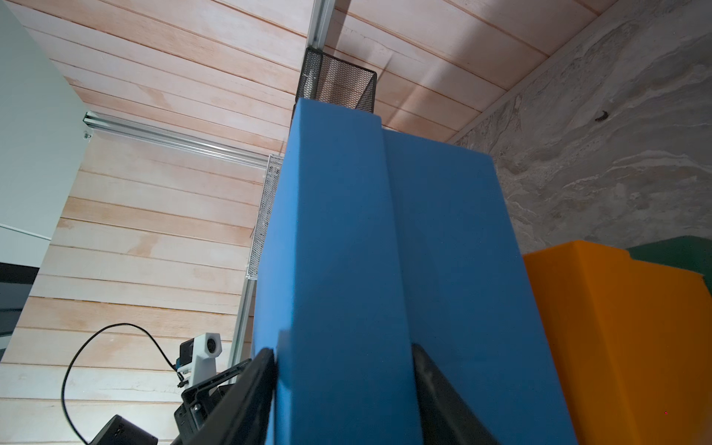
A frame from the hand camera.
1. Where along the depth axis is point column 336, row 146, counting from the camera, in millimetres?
106 mm or so.
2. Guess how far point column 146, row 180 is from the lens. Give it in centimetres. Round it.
Roughly 68 cm.
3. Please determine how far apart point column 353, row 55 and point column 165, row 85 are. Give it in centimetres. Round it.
About 43 cm.
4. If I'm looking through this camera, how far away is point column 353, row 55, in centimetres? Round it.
Point column 353, row 55 sits about 46 cm away.
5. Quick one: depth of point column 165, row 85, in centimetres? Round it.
It's roughly 56 cm from the lens.
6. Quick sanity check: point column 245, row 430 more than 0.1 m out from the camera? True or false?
False
